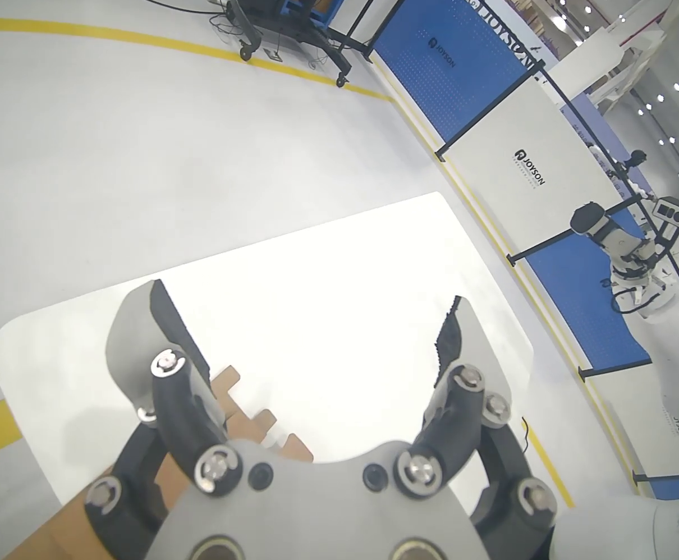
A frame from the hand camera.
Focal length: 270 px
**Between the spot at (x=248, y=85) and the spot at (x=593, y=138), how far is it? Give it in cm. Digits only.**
288

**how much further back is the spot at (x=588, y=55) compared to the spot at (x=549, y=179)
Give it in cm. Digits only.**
66

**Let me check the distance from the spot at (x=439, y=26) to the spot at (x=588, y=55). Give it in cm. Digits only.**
224

